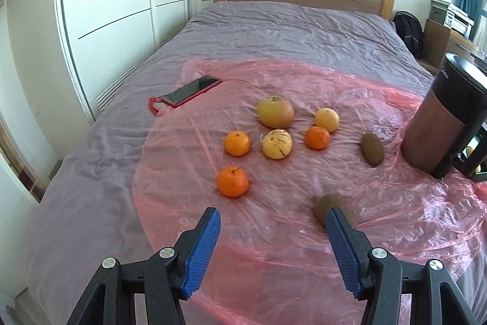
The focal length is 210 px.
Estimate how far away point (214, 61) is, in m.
0.61
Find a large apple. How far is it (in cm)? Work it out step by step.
Location: (275, 111)
Edges: (257, 111), (293, 113)
Span in the image = √((293 − 257)² + (113 − 111)²) = 36 px
Actual span ≈ 7.1 cm
Distance from the camera = focal length × actual span ÷ span in the image = 210 × 7.1 ÷ 36 = 41.4 cm
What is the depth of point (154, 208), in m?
0.26
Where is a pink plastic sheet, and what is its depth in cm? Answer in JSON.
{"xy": [273, 282], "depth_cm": 20.7}
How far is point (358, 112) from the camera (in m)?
0.45
